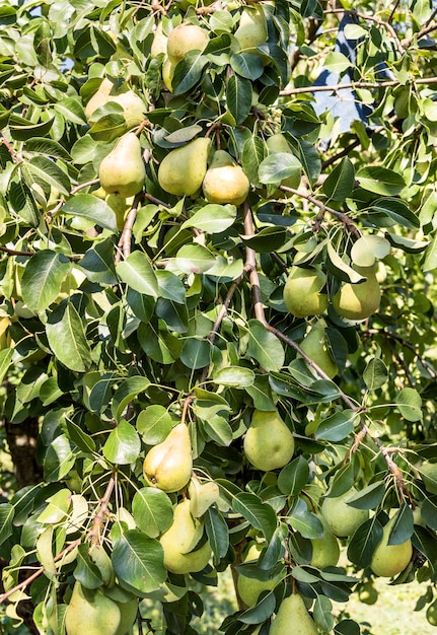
Q: Tell me how far it is between the green leaf near <68, 338> and pixel <293, 475>. (in cm) Reply in plain English.
A: ~35 centimetres
Q: How much distance separates the camera from the green leaf near <68, 338>, in cm? Reply in plain English.
A: The green leaf near <68, 338> sits about 148 centimetres away.
Q: Quick one: depth of pixel <270, 85>, in cm? Reply in plain English.
A: It's about 167 centimetres away.
Q: Tell me how far into the scene pixel <318, 353> sits, measured from the camera. (in cm) Reply in plain English.
A: 164 centimetres, roughly.
Q: Estimate how far from the lens pixel <153, 129> is. (in cm) Reply in plain English.
A: Looks like 164 centimetres.
Q: dist pixel <270, 85> to pixel <153, 129>, in cm? Reply in plain English.
A: My estimate is 19 centimetres.
